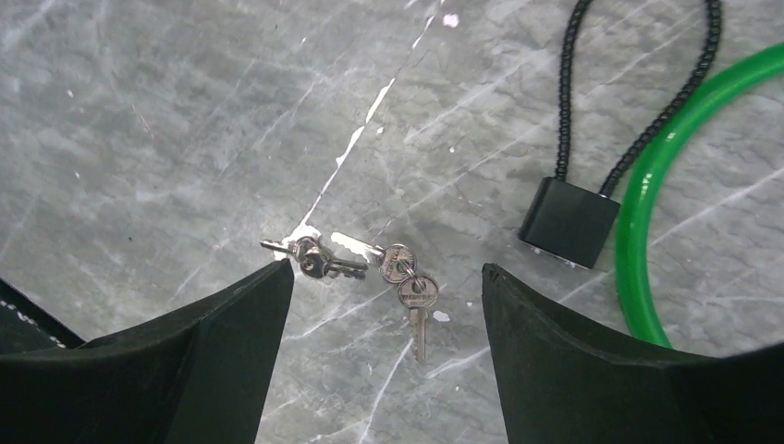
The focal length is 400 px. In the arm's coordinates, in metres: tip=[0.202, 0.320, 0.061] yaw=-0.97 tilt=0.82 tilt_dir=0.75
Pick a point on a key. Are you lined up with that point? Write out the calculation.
Key: pixel (385, 258)
Spot straight below the gripper: (405, 252)
Error right in the image ≈ -0.009 m
Error up in the image ≈ -0.003 m
Image right, in the arm's axes = (cos(yaw), sin(yaw)) = (cos(-0.97), sin(-0.97)) = (0.565, -0.825)
Image up, in the arm's axes = (-sin(yaw), cos(yaw)) = (0.825, 0.565)
Move = error right · image right + error up · image up = -0.009 · (0.565, -0.825) + (-0.003) · (0.825, 0.565) = (-0.008, 0.006) m
New position = tip + move = (0.202, 0.320) + (-0.008, 0.006) = (0.194, 0.326) m
Length of the move = √((-0.008)² + 0.006²) = 0.010 m
Lined up (within 0.02 m)? 0.010 < 0.02, so yes
